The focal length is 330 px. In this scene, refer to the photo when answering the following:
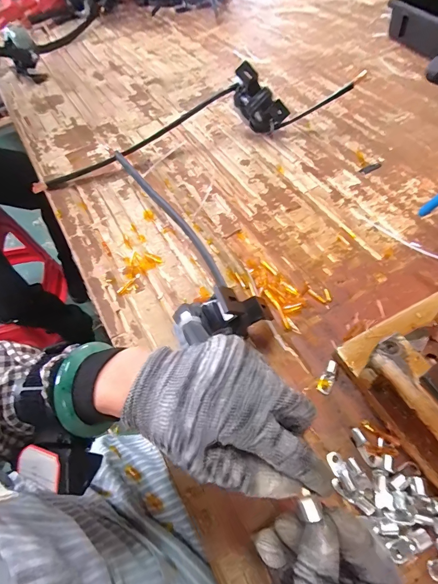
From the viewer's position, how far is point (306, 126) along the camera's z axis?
575 mm

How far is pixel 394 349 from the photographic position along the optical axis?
0.244 meters

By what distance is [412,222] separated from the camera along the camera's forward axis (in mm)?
428

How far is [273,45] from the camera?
2.526ft

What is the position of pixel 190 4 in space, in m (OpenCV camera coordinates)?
(-0.076, -0.773, 0.916)

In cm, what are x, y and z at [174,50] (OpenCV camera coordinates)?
(-10.2, -55.6, 78.6)

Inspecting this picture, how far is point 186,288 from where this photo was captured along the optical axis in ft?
1.320

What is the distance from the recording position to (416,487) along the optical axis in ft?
0.830

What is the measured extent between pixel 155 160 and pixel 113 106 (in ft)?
0.702

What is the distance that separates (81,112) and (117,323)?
528 mm

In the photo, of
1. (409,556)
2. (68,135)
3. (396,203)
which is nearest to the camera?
(409,556)

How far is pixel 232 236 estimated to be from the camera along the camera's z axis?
0.444 m

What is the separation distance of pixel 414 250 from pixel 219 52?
0.655 meters

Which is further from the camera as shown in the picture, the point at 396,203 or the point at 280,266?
the point at 396,203

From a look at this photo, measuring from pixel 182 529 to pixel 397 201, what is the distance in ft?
1.583

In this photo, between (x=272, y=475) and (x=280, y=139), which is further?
(x=280, y=139)

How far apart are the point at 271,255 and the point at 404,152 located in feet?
0.971

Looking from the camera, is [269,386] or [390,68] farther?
[390,68]

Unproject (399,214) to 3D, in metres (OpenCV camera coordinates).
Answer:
(0.240, -0.103, 0.439)

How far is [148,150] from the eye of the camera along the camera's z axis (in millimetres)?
568

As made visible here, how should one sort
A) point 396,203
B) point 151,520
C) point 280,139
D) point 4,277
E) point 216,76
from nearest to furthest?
point 151,520, point 396,203, point 280,139, point 216,76, point 4,277

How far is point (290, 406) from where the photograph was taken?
0.620 feet

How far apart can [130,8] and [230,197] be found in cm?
84.3
